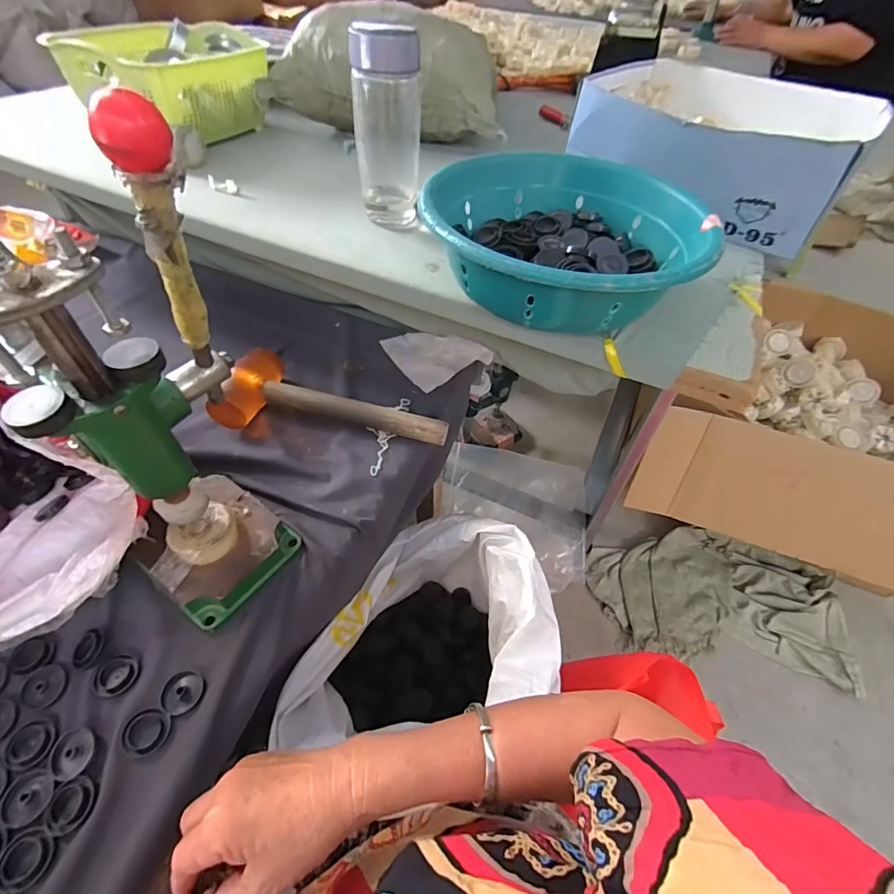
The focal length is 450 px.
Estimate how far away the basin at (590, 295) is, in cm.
42.8
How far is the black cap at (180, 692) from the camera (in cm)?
38.1
